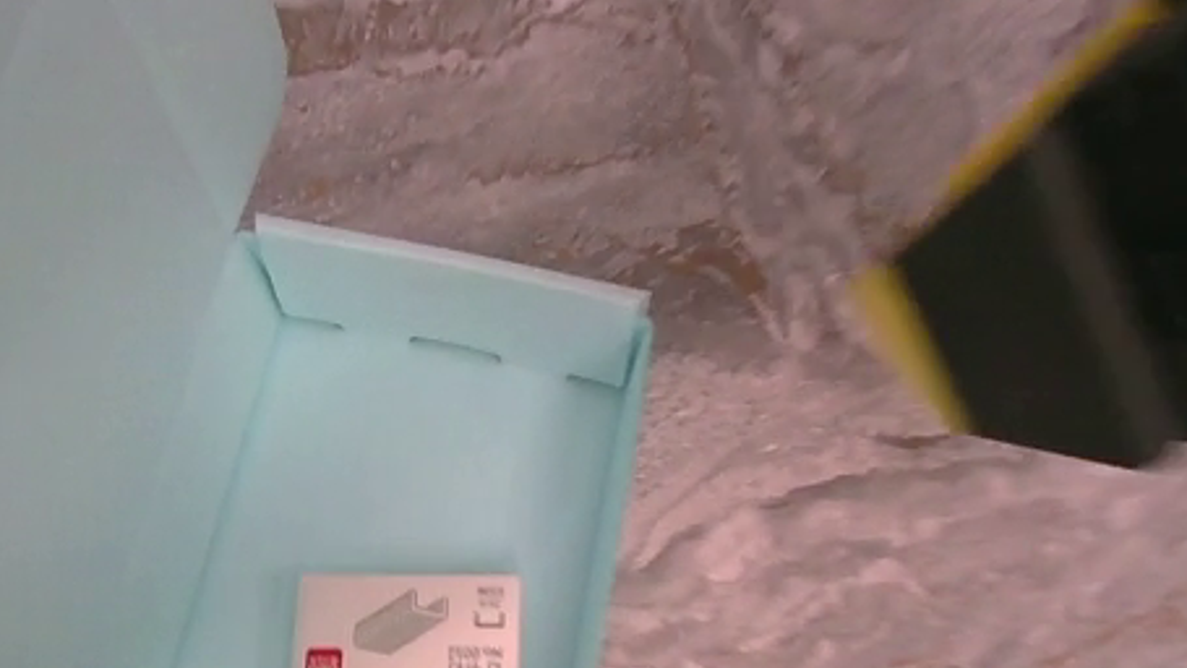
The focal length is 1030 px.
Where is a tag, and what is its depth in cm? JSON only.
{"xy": [382, 637], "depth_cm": 24.8}
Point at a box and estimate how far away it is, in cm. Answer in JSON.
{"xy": [116, 416], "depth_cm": 20.5}
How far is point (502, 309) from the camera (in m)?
0.27
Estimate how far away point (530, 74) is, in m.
0.32
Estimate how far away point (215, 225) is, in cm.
23.2
